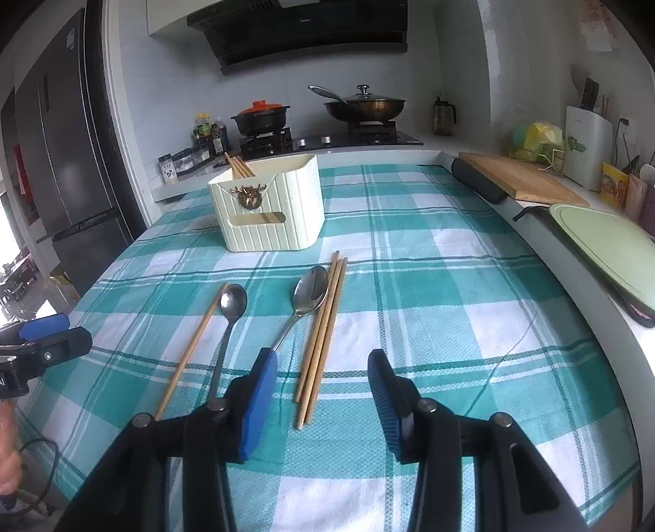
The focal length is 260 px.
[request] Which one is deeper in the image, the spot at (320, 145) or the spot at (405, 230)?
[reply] spot at (320, 145)
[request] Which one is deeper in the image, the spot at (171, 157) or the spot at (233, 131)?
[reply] spot at (233, 131)
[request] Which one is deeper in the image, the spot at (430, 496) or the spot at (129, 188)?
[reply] spot at (129, 188)
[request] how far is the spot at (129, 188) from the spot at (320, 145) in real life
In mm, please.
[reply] 725
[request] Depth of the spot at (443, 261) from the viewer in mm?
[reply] 344
